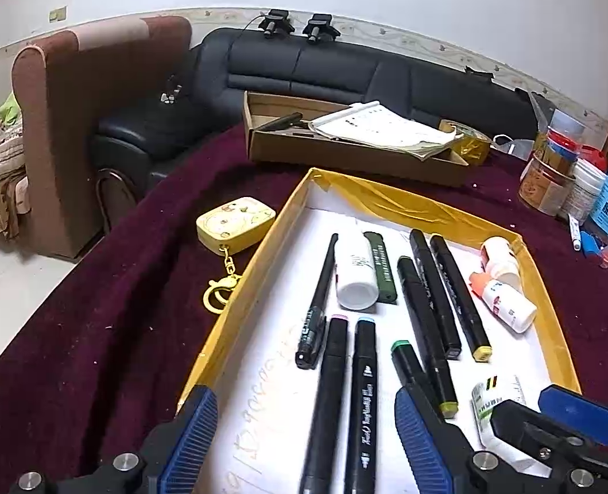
> Point to the pink-capped marker, then give the depth in cm.
(323, 434), 15.8 cm
> At which pixel can you see the yellow keychain case, and how far away, in cm?
(234, 224), 28.7 cm
> How far is the spot at (51, 113) from where the picture was taken? Report lengths in cm.
The depth is 90.2 cm.
> Find a blue-capped marker. Give the pixel, then the depth in cm.
(361, 440), 15.7 cm
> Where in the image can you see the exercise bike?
This image doesn't seem to have an exercise bike in it.
> Find the maroon cloth and give the pixel.
(93, 325)
> Give me the direct distance from the spot at (14, 234) to the spot at (598, 414). Report lengths in cm.
My estimate is 174.1 cm.
